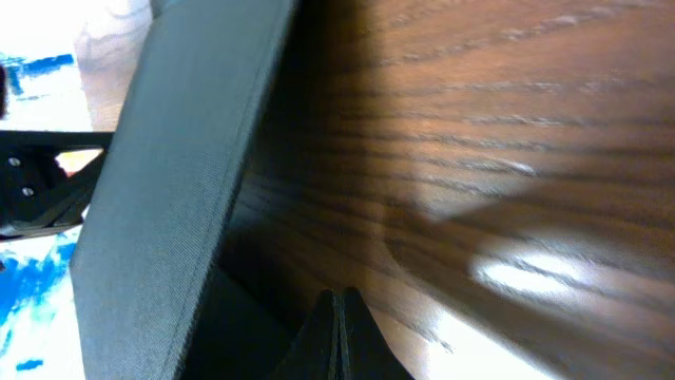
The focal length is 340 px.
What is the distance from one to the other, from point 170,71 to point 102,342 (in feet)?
0.40

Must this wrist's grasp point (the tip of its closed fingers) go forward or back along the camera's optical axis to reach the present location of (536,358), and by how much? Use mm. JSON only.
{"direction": "back", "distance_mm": 19}

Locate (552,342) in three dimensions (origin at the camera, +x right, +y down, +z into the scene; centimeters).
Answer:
(4.6, 3.3, 7.2)

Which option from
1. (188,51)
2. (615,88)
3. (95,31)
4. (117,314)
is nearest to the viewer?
(615,88)

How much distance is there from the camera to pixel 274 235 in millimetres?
163

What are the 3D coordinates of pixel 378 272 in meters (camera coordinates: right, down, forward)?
(0.014, 0.027, 0.111)

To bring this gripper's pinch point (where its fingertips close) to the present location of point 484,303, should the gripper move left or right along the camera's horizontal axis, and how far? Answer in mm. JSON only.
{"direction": "right", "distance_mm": 37}

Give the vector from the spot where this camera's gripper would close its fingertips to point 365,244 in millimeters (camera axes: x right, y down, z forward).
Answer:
(10, -16, 18)

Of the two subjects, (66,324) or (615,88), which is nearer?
(615,88)

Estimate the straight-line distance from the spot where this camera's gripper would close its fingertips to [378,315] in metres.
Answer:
0.03

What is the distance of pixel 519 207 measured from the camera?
0.07 m

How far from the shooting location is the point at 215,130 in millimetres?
104

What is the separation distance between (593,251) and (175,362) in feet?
0.31

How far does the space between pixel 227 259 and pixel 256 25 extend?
16.0 cm

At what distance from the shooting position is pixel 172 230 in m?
0.11

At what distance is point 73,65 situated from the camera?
92.2 centimetres

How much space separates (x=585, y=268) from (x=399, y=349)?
6.5cm

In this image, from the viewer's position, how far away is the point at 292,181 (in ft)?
0.46

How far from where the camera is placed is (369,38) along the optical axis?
0.09 m

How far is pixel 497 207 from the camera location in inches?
2.98

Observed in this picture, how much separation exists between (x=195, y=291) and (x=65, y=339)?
1.35 m

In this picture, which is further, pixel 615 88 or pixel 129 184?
pixel 129 184

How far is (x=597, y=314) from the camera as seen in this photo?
0.211ft

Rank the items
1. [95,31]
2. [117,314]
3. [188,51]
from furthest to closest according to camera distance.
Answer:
[95,31], [188,51], [117,314]

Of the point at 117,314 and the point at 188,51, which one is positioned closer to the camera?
the point at 117,314

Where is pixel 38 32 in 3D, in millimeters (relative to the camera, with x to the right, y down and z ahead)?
(-752, -396, 862)

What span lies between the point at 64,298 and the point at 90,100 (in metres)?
0.71
